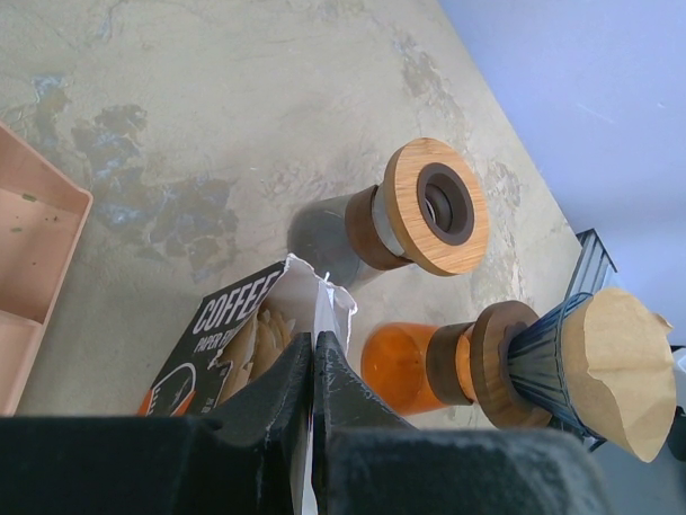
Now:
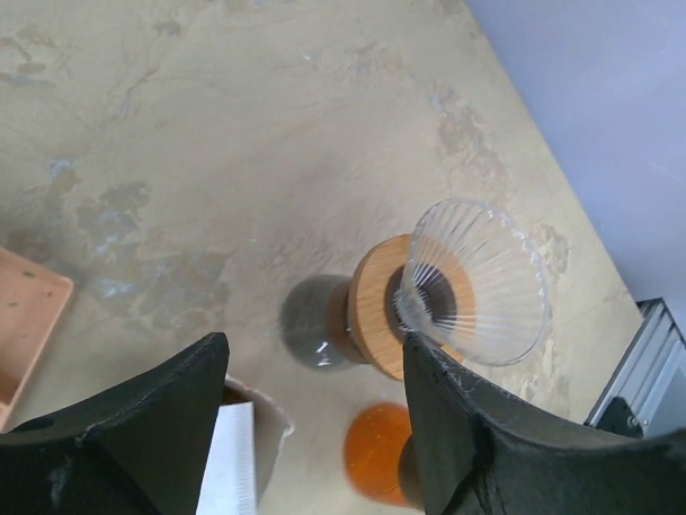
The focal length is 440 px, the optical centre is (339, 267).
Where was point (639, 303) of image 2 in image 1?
[577, 235]
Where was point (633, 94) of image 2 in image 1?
[563, 39]
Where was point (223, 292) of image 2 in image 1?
[231, 219]
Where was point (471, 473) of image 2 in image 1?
on the gripper
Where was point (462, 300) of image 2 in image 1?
[476, 193]
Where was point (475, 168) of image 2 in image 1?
[438, 109]
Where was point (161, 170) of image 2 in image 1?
[154, 95]
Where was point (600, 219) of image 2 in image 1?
[539, 160]
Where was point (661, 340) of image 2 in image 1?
[597, 266]
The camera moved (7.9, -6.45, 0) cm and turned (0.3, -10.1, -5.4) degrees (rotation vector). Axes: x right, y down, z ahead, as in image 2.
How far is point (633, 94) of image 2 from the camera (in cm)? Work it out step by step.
Same point in image 1: (563, 39)
Lens distortion: small
Without the rotation = (563, 39) rotated by (-0.3, 10.1, 5.4) degrees = (695, 43)
Disparity in x = 695 − 633 = 62 px
Pixels from centre = 695 − 339 = 356 px
Depth = (focal length × move right − pixels from centre × move ahead) ÷ disparity = (440 × 7.9 − 356 × 0) ÷ 62 = (3476 − 0) ÷ 62 = 3476 ÷ 62 = 56.1 cm
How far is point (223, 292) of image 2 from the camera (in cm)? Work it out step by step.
Same point in image 1: (231, 219)
Lens distortion: small
Without the rotation = (231, 219) rotated by (-0.3, 10.1, 5.4) degrees = (315, 216)
Disparity in x = 315 − 223 = 92 px
Pixels from centre = 315 − 339 = -24 px
Depth = (focal length × move right − pixels from centre × move ahead) ÷ disparity = (440 × 7.9 − (-24) × 0) ÷ 92 = (3476 − 0) ÷ 92 = 3476 ÷ 92 = 37.8 cm
